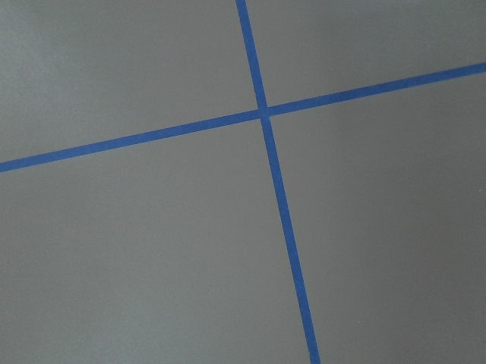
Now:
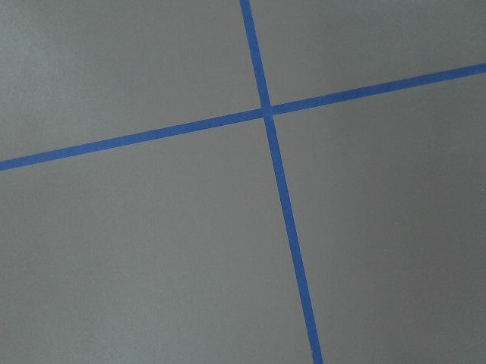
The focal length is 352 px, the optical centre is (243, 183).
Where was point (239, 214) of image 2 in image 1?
[236, 216]
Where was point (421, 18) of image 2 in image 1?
[418, 18]
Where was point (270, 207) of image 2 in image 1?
[267, 208]
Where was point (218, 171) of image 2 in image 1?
[215, 172]
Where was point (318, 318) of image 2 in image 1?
[316, 318]
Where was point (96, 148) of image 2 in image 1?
[92, 149]
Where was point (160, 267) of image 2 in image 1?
[157, 268]
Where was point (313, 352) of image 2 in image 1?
[310, 352]
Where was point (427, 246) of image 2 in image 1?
[424, 246]
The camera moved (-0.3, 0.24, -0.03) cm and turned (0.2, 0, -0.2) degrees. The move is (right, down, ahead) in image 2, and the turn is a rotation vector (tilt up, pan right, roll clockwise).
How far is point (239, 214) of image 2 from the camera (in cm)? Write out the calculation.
Same point in image 1: (236, 216)
Lens distortion: small
With the camera's turn undone = (236, 216) rotated by (-0.2, 0, 0.2) degrees = (236, 217)
Disparity in x = 236 - 239 = -3 px, too small to triangulate
Estimated depth ≈ 37.0 cm
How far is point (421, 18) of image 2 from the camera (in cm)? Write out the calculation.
Same point in image 1: (418, 18)
Lens distortion: small
With the camera's turn undone = (418, 18) rotated by (-0.2, 0, 0.2) degrees = (418, 20)
Disparity in x = 418 - 421 = -3 px, too small to triangulate
Estimated depth ≈ 36.8 cm
